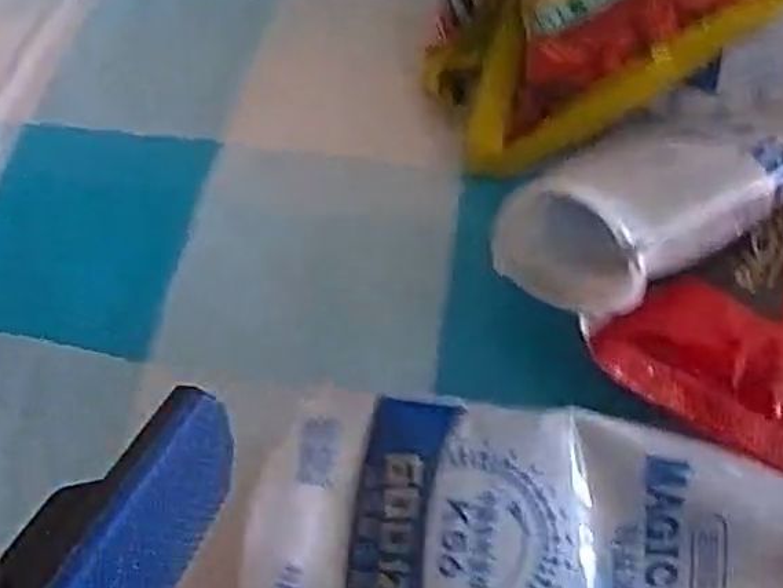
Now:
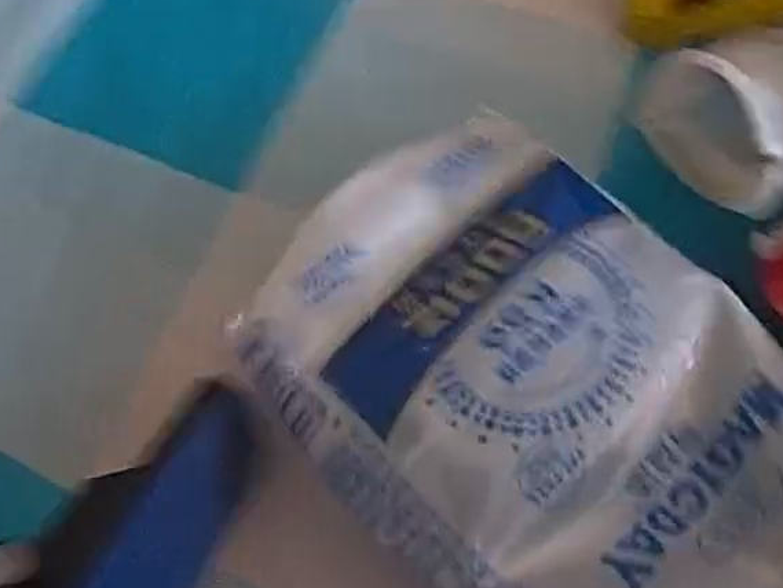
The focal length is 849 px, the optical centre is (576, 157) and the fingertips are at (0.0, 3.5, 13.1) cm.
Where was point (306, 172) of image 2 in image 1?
[202, 335]
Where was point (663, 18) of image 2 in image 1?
[500, 154]
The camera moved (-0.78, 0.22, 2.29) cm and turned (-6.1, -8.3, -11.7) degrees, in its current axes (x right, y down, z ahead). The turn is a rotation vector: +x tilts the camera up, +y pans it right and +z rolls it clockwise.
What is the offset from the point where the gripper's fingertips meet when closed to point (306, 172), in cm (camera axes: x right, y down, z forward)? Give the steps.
Same point in image 1: (202, 335)
Lens distortion: too large to triangulate
Depth ≈ 14.0 cm
Right of the camera ≈ -4.6 cm
Down from the camera ≈ 0.3 cm
From the fingertips = (right, down, depth) - fingertips = (-4.6, 0.3, 14.0) - (0.0, 3.5, 13.1) = (-4.6, -3.2, 0.9) cm
Is that point where the fingertips would close? no
